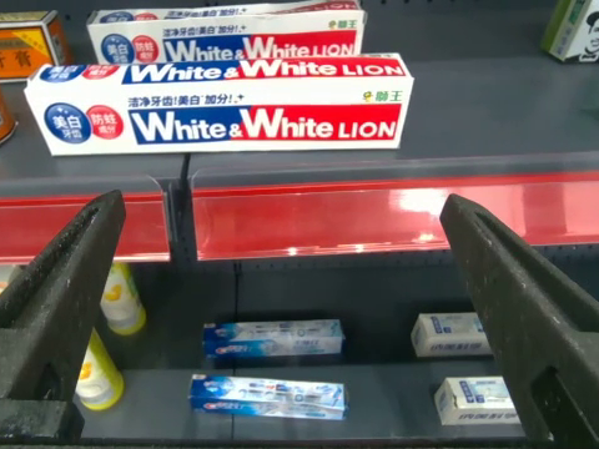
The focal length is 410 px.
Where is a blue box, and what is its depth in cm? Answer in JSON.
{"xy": [224, 394], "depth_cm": 53.1}
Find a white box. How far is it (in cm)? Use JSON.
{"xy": [316, 26], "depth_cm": 30.4}
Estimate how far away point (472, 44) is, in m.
0.352
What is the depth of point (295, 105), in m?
0.222
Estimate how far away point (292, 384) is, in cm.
54.0
